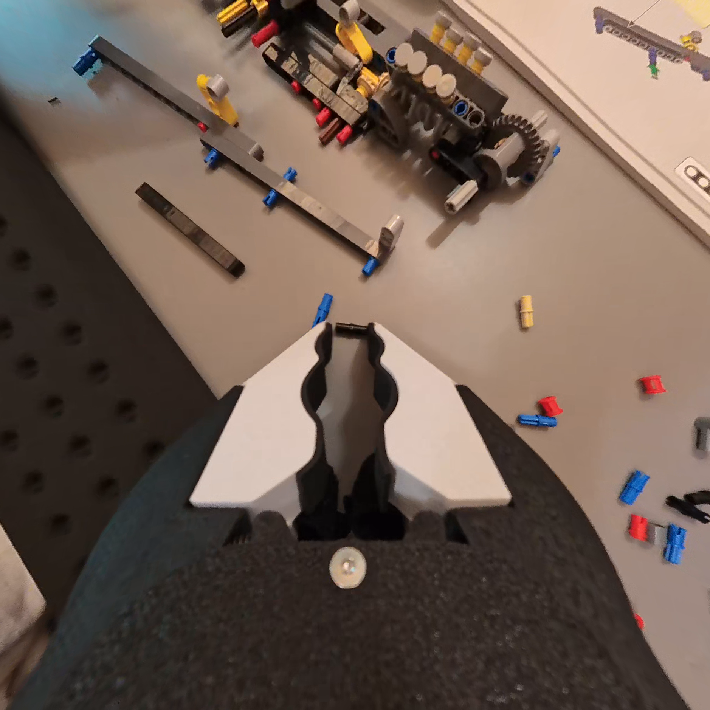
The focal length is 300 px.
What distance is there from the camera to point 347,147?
0.169m

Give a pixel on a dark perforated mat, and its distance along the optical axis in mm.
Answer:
(50, 308), 136 mm

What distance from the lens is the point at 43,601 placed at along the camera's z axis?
5.49 inches

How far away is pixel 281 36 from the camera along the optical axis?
0.176 metres

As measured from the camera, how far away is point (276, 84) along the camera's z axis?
0.175 m

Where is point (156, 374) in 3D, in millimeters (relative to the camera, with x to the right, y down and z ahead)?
(-88, 9, 135)

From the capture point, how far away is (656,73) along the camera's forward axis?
0.168 metres

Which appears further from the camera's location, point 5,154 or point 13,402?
point 5,154

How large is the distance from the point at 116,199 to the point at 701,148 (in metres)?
0.313

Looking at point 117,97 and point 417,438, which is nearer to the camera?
point 417,438

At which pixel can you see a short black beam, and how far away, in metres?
(189, 230), 0.157 metres

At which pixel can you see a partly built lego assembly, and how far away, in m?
[434,108], 0.142 m

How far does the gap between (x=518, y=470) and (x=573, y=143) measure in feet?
0.625

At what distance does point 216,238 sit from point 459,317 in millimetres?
134

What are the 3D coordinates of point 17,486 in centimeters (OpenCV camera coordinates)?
(-14.1, 5.5, 12.6)

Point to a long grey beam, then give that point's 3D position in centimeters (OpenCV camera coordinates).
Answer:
(305,202), at (-2.5, -7.8, 15.7)

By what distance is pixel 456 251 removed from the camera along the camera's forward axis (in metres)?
0.160

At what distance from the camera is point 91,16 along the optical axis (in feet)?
0.596

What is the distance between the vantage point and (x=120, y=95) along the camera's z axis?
0.174 meters

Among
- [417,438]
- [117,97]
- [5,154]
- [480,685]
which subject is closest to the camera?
[480,685]

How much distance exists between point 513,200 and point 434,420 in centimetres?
14.3
